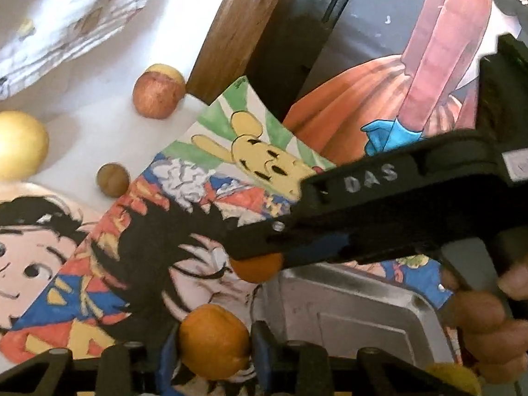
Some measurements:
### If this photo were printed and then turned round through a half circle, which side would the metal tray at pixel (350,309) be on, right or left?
left

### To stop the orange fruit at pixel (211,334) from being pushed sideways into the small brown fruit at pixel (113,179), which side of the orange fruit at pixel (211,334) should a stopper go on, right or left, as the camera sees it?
left

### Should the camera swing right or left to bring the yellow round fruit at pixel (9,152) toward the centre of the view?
left

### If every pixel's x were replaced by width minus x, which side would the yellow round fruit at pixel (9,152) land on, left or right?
right

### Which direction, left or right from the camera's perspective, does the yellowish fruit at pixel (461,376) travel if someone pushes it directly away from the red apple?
right

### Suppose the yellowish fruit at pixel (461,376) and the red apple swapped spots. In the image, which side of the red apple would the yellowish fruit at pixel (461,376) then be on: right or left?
left

